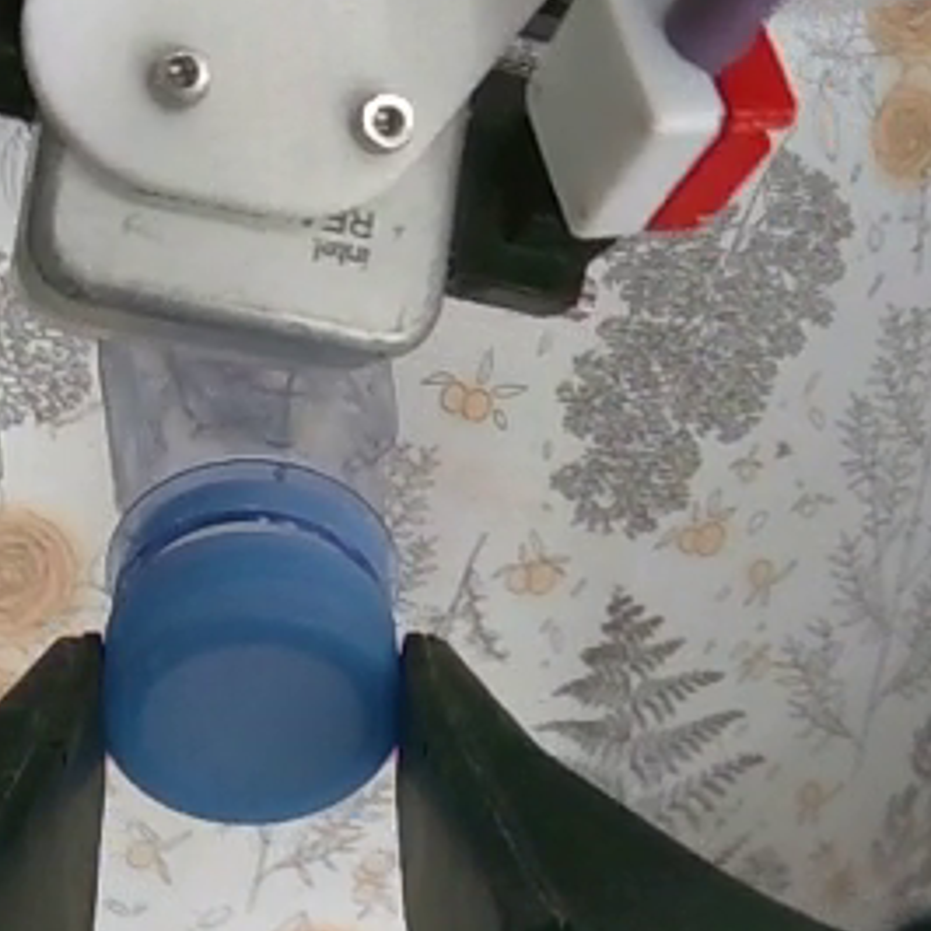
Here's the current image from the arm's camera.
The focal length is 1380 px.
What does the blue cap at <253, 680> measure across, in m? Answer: ~0.030 m
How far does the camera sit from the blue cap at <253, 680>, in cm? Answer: ~13.7 cm
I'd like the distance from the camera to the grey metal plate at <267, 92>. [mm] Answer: ~127 mm
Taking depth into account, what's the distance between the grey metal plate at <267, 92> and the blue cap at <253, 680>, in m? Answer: ~0.057 m
